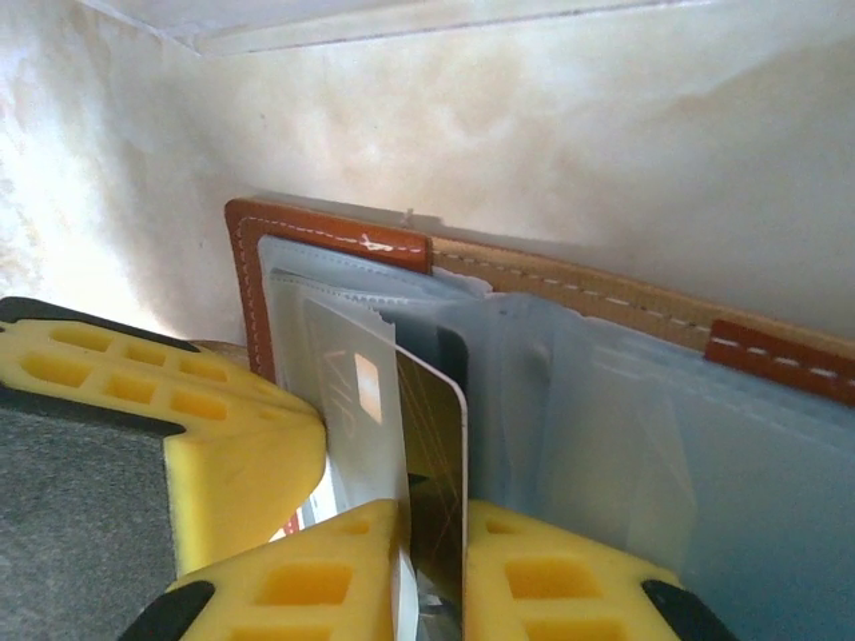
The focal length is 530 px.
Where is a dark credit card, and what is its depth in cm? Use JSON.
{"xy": [434, 441], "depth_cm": 8.1}
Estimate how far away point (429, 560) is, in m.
0.086
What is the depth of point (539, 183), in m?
0.073
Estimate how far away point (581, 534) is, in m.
0.082
